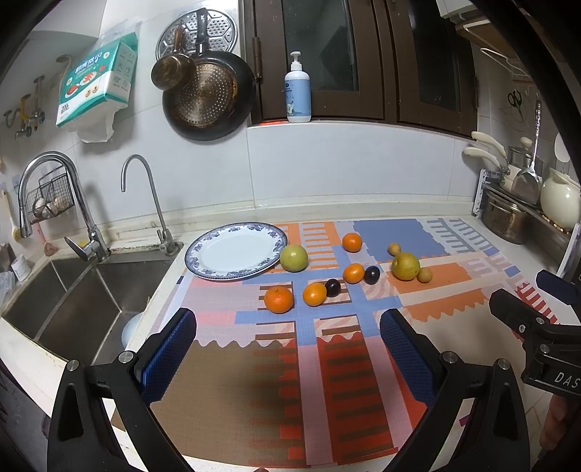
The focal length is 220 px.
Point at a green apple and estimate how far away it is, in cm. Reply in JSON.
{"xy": [294, 257], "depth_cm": 37.6}
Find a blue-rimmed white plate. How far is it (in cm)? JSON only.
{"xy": [203, 261], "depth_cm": 43.3}
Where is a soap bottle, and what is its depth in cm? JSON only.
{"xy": [298, 89], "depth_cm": 41.8}
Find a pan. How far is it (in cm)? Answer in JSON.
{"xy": [208, 96], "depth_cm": 37.6}
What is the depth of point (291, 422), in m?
0.174
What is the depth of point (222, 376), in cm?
22.4
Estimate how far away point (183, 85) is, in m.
0.350
